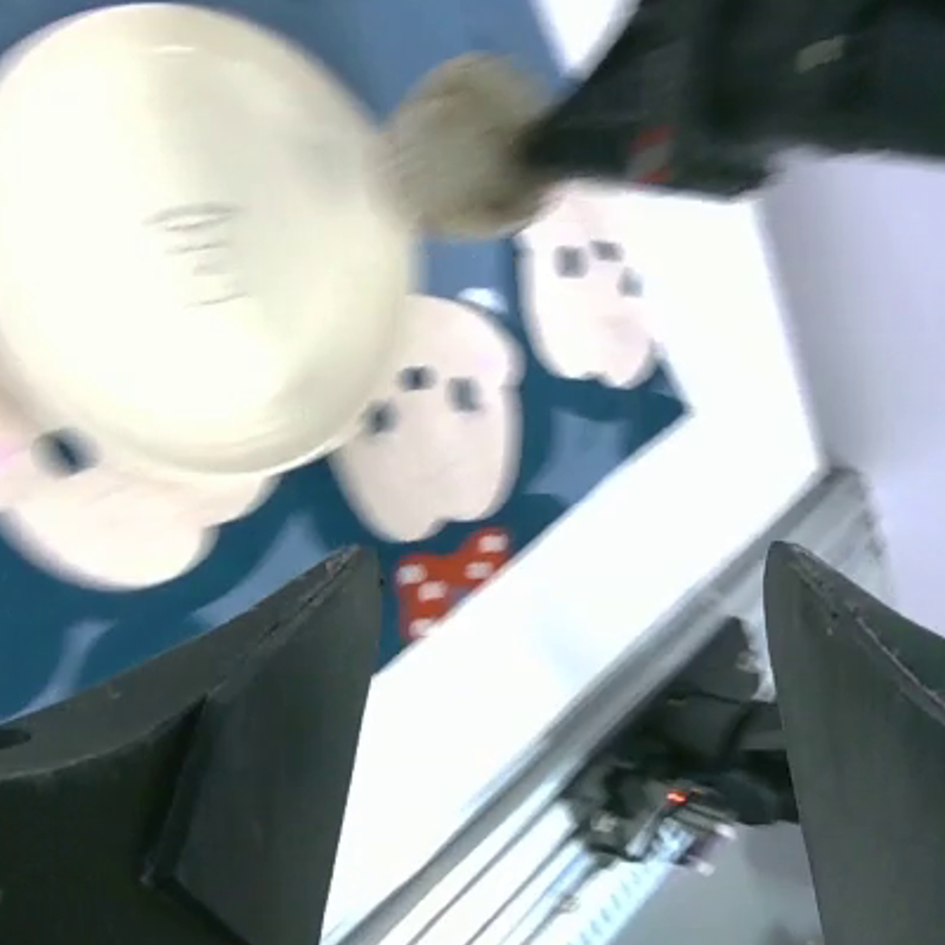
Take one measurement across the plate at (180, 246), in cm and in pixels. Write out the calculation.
Real size: about 19.3 cm
Edges: (178, 5), (178, 471)
Size in the image = 471 - 5 = 466 px
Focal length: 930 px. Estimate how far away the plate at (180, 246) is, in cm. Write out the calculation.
Distance from the camera = focal length * real size / size in the image = 930 * 19.3 / 466 = 38.5 cm
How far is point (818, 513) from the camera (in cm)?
77.5
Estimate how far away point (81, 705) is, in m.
0.084
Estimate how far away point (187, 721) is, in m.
0.080
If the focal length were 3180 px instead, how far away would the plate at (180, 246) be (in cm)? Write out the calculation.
Distance from the camera = focal length * real size / size in the image = 3180 * 19.3 / 466 = 131.7 cm
